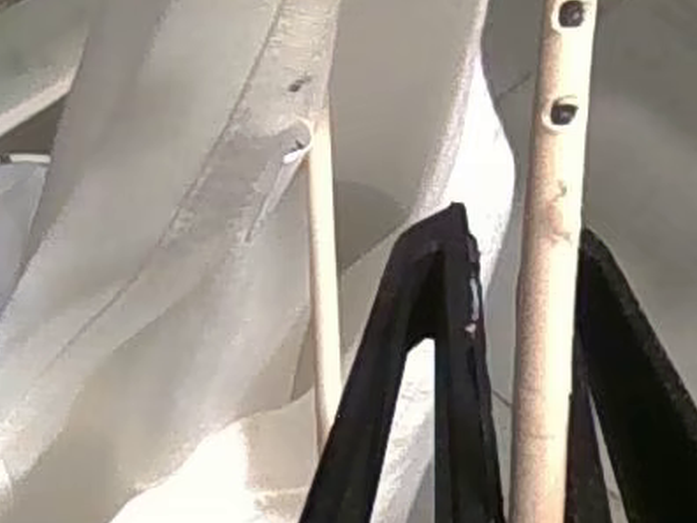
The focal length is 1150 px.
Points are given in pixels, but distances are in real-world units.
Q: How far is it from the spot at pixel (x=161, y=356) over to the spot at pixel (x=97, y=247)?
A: 1.1 inches
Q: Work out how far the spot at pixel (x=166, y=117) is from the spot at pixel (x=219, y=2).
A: 0.8 inches
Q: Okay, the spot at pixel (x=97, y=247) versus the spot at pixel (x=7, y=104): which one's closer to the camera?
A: The spot at pixel (x=97, y=247)
